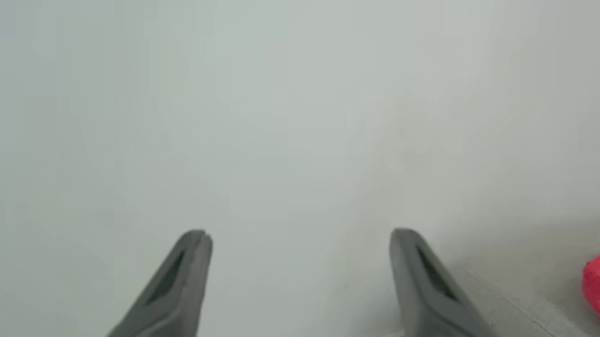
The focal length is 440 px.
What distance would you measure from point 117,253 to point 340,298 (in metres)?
0.37

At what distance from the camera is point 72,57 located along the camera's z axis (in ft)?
1.37

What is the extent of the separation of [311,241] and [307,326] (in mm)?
171

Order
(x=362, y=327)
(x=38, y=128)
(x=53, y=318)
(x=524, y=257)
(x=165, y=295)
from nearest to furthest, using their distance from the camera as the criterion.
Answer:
1. (x=165, y=295)
2. (x=38, y=128)
3. (x=53, y=318)
4. (x=524, y=257)
5. (x=362, y=327)

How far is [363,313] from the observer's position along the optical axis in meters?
0.76

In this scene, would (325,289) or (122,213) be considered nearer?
(122,213)

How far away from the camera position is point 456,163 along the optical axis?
71.5cm

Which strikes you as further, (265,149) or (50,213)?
(265,149)

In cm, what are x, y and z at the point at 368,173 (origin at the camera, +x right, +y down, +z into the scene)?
(9.8, 0.8, 64.0)

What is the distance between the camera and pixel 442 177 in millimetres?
714

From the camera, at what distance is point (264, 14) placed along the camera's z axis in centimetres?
48.7

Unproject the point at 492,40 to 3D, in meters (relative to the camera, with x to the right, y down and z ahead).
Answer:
(0.273, -0.181, 0.646)

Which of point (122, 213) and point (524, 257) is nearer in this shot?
point (122, 213)

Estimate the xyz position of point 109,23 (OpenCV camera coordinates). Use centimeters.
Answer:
(-18.0, -13.7, 42.2)

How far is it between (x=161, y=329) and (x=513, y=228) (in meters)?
0.91

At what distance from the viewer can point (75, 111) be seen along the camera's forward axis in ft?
1.43

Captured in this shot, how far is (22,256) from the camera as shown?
46.0cm

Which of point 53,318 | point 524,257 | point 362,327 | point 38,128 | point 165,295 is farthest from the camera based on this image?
point 362,327

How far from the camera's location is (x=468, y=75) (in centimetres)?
65.2

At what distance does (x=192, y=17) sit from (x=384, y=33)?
0.24 metres

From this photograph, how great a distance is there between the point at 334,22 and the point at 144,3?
21.3cm

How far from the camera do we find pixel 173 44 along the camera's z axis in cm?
45.6

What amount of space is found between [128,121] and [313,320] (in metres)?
0.44
